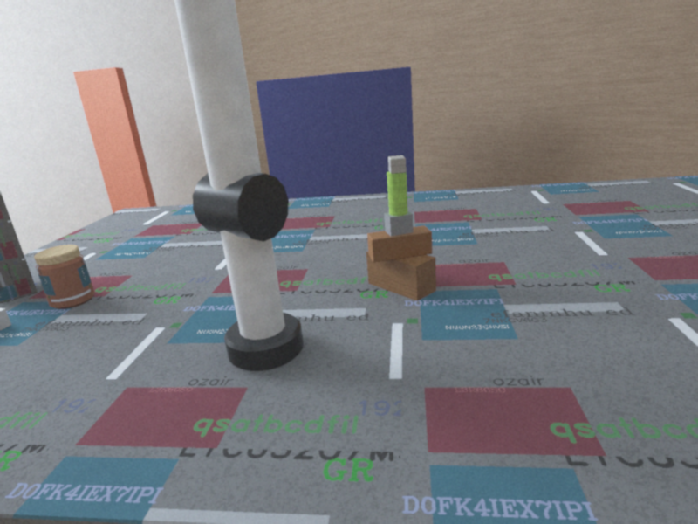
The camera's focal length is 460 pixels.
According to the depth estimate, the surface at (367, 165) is 89.5 inches from the camera.
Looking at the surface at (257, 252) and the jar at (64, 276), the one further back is the jar at (64, 276).
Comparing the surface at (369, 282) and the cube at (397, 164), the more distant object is the surface at (369, 282).
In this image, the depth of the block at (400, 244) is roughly 28.0 inches.
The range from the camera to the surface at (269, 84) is 86.0 inches.
